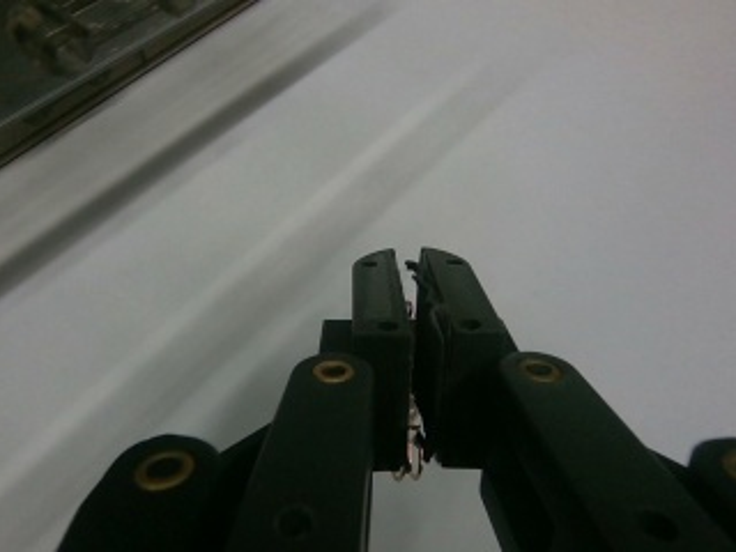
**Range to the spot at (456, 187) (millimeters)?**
183 millimeters

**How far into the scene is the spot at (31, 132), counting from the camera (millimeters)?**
178 millimeters

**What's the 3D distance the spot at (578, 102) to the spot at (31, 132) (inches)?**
8.3 inches

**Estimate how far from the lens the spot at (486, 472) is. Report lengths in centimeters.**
8.1 centimeters

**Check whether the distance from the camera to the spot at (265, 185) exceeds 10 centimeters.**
Yes

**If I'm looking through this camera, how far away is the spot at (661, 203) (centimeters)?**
18.3 centimeters

